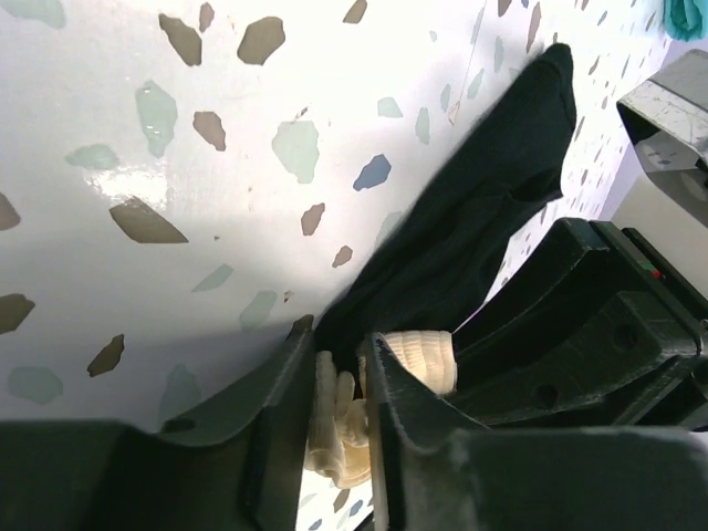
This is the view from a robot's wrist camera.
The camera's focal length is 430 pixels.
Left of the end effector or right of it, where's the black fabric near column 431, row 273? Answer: Right
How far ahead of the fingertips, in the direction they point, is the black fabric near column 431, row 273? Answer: 1.6 inches
